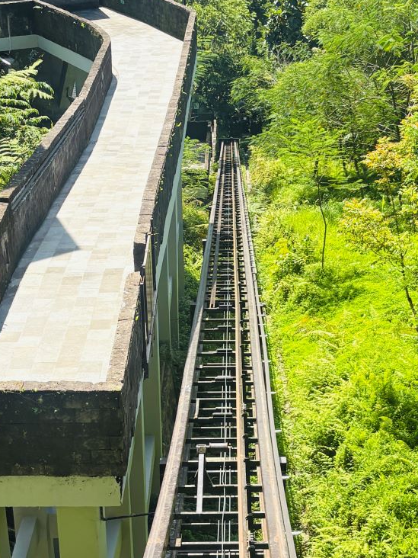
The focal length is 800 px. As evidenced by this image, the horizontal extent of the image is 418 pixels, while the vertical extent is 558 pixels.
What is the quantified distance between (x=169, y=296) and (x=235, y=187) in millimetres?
17505

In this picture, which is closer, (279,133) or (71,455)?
(71,455)

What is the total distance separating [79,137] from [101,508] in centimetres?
931

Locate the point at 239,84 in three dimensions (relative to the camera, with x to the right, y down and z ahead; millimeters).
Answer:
(1624, -10416, 42254)

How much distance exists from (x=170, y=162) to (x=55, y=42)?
10009mm

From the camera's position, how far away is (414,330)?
58.2 feet

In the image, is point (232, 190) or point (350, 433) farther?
point (232, 190)

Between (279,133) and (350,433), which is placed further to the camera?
(279,133)

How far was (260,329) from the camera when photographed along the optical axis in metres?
19.5

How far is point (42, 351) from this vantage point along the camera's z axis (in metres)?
10.2

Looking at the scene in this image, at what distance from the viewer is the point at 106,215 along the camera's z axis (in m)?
14.2

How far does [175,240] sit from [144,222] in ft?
25.3

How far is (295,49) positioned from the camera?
4423 cm

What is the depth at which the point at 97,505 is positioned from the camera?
8.88 metres

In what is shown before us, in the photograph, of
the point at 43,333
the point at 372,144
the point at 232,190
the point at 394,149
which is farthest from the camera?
the point at 232,190

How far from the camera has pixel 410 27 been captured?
26881 mm

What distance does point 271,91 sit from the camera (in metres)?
33.9

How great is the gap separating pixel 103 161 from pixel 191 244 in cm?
1152

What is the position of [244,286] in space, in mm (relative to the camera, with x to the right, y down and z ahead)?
(1062, 212, 23673)

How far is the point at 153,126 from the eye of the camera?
1878 centimetres

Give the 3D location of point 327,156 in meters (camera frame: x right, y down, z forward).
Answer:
(3.87, -4.01, 25.91)

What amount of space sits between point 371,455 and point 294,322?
7.00 metres

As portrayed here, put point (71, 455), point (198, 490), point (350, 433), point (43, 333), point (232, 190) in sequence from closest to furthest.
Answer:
1. point (71, 455)
2. point (43, 333)
3. point (198, 490)
4. point (350, 433)
5. point (232, 190)
